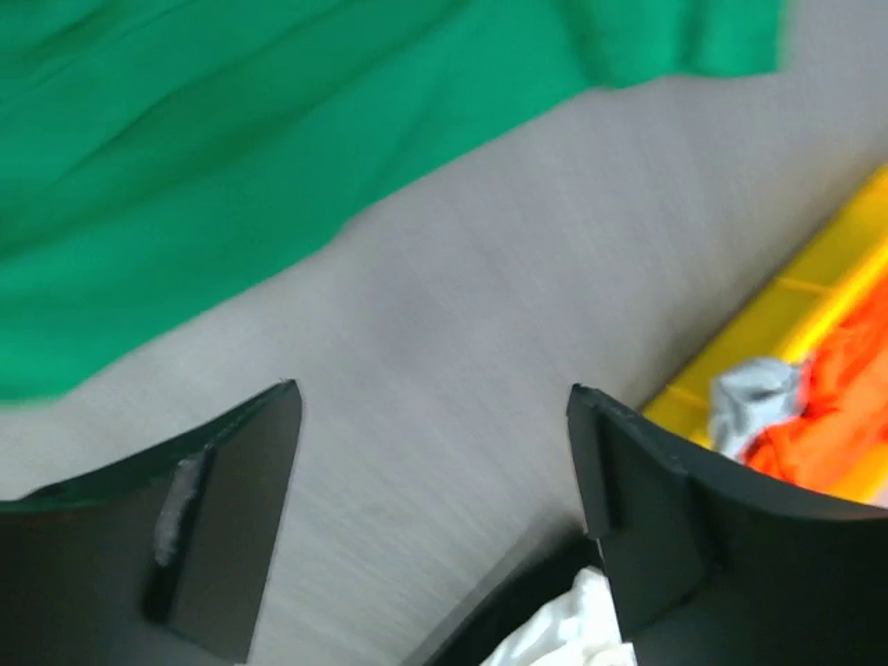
If I flick the green cloth at <192, 142> sideways toward whichever left-or-right border of the image is farthest, does it go right or left?
Answer:
right
Should a person facing the camera turn right to look at the green cloth at <192, 142>?
Answer:
yes
